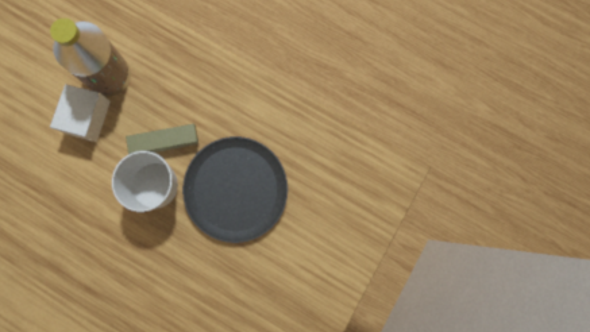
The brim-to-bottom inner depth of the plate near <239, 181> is 1 cm.
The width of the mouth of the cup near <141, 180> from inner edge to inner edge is 7 cm.
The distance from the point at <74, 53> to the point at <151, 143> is 17 cm.
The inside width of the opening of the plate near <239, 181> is 15 cm.
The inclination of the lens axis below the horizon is 82 deg.
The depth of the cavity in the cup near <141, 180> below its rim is 8 cm.
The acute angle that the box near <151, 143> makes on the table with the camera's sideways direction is 11 deg.
